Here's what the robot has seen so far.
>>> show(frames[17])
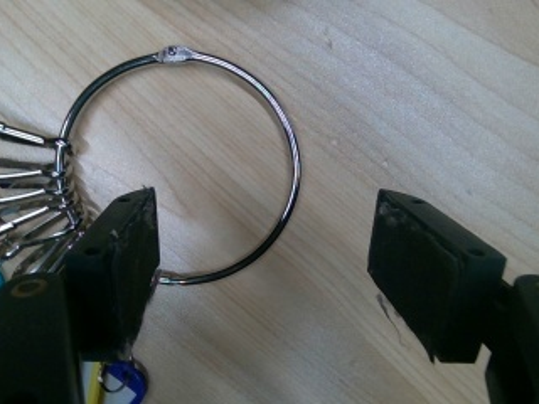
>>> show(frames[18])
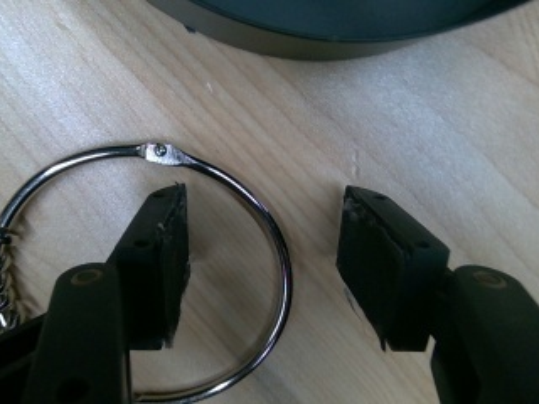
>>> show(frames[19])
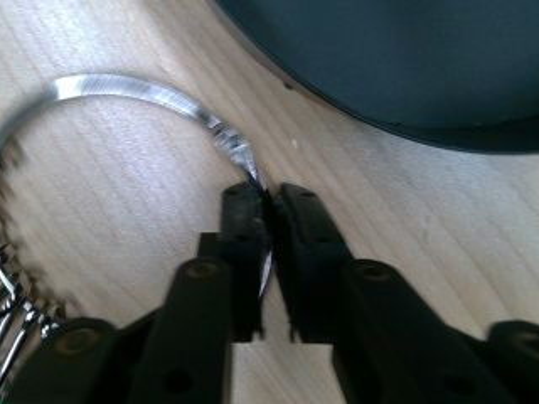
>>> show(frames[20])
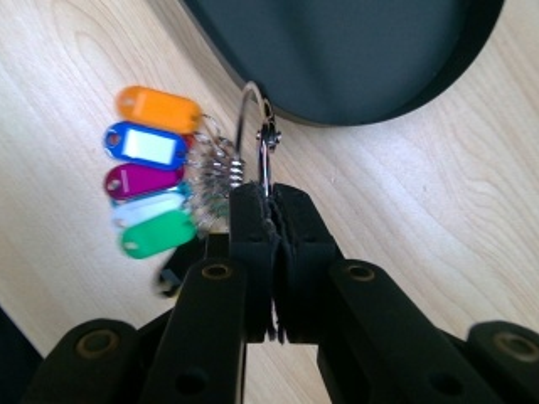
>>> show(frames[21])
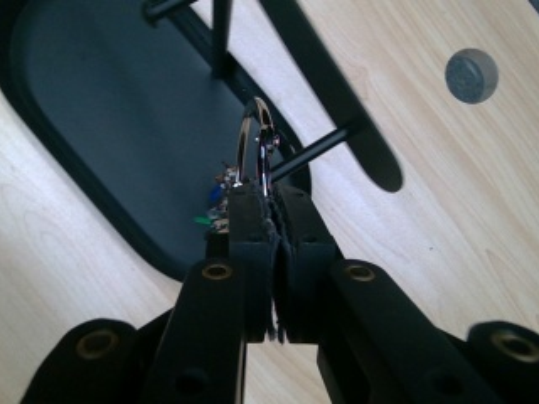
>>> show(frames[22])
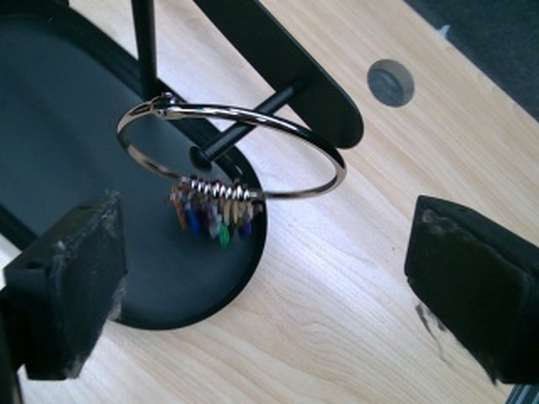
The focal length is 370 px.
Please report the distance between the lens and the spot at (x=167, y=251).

28.1 cm.

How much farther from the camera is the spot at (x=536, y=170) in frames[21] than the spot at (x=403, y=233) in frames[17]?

27.3 cm.

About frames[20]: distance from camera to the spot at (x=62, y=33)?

19.8 cm.

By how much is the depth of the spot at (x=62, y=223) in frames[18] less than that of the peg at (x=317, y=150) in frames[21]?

2.1 cm.

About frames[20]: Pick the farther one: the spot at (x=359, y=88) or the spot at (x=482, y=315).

The spot at (x=482, y=315).

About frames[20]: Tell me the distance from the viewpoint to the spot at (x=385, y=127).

22.8 cm.

